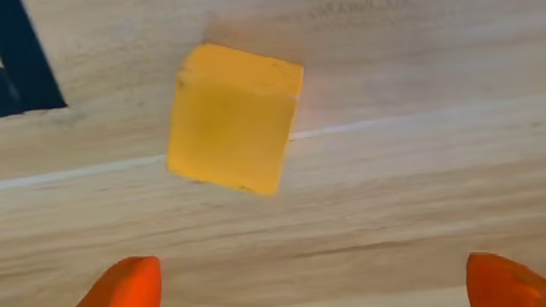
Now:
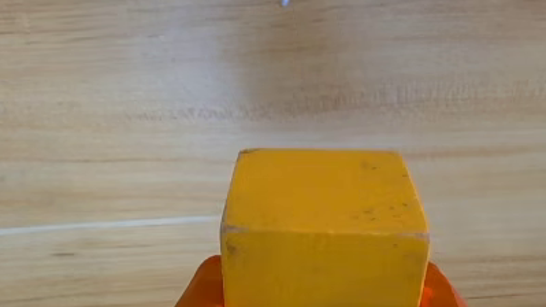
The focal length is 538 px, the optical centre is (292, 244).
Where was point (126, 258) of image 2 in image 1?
hidden
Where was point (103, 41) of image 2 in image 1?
out of view
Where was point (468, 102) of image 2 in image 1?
out of view
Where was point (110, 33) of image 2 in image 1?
out of view
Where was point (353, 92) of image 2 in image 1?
out of view
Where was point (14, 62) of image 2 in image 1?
out of view
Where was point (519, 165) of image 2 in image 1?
out of view
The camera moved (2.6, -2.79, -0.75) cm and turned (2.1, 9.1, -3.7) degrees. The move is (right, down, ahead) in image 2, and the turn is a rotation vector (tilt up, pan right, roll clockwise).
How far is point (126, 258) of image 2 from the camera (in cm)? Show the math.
Same point in image 1: hidden, so can't triangulate
Depth by eye ~ 23.9 cm
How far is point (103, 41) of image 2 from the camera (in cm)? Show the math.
Same point in image 1: out of view, so can't triangulate
Depth by eye ~ 18.9 cm
